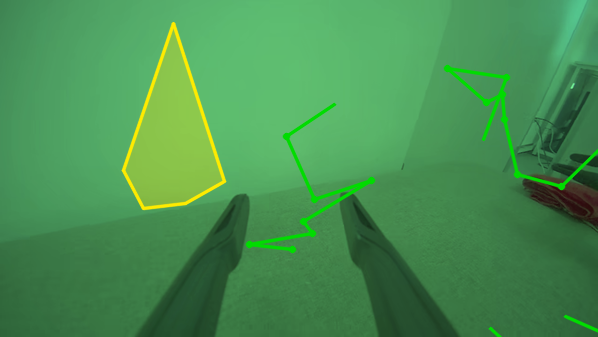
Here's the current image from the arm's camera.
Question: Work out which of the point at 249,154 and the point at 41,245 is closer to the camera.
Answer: point at 41,245

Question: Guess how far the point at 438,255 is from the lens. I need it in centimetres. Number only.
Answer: 25.9

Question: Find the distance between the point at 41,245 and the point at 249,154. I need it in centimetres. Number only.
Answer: 32.8

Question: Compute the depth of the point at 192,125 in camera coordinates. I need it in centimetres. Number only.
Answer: 41.6

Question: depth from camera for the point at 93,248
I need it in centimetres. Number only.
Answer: 25.9

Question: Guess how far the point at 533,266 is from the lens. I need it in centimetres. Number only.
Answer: 25.0

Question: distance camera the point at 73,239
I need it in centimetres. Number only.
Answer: 27.1

